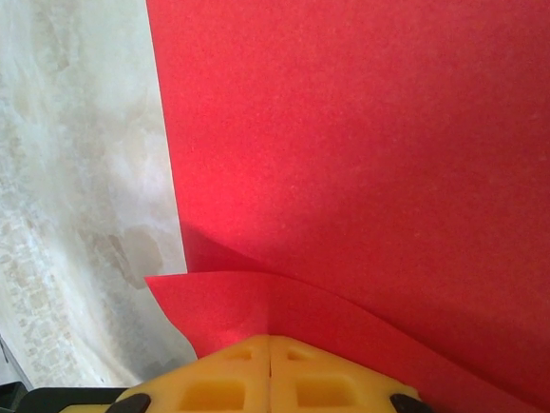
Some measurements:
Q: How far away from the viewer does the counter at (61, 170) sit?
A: 16.5 centimeters
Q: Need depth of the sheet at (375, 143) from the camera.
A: 5.8 centimeters
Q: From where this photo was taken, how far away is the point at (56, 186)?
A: 17.6 centimeters
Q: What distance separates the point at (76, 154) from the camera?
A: 14.7 centimeters
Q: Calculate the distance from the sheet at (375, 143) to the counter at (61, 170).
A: 15.4 centimeters
